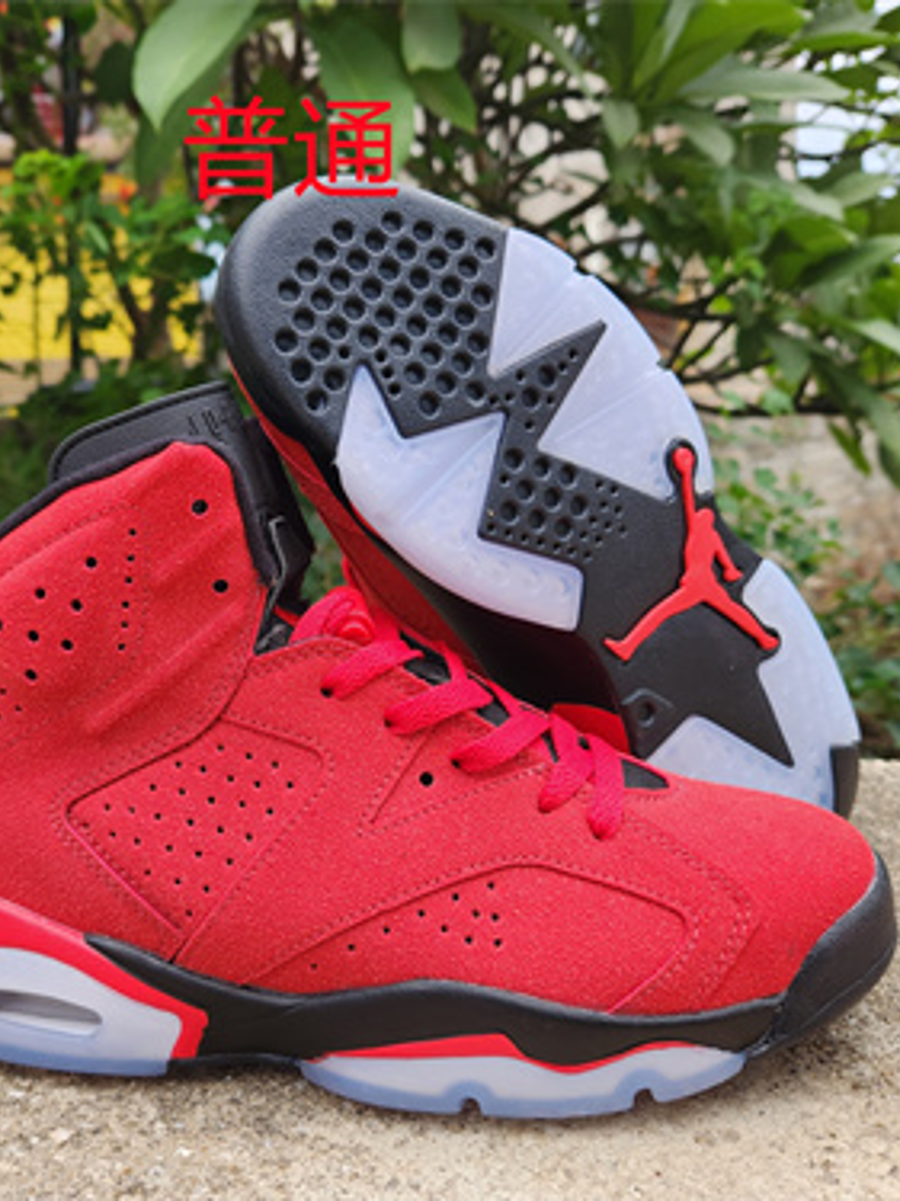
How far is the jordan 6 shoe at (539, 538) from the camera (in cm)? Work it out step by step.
Opposite edges: (260, 207), (846, 813)
Physical size across the view ≈ 36.1 cm
Size in pixels = √((846 - 260)² + (813 - 207)²) = 843 px
Focal length ≈ 1060 px
Distance from the camera = focal length · physical size / size in pixels = 1060 · 36.1 / 843 = 45.4 cm
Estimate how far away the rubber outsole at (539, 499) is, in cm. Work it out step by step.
Opposite edges: (236, 234), (849, 809)
Physical size across the view ≈ 36.0 cm
Size in pixels = √((849 - 236)² + (809 - 234)²) = 840 px
Distance from the camera = focal length · physical size / size in pixels = 1060 · 36.0 / 840 = 45.4 cm
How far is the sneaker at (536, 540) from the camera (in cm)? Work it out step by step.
Opposite edges: (271, 198), (846, 814)
Physical size across the view ≈ 36.0 cm
Size in pixels = √((846 - 271)² + (814 - 198)²) = 843 px
Distance from the camera = focal length · physical size / size in pixels = 1060 · 36.0 / 843 = 45.3 cm
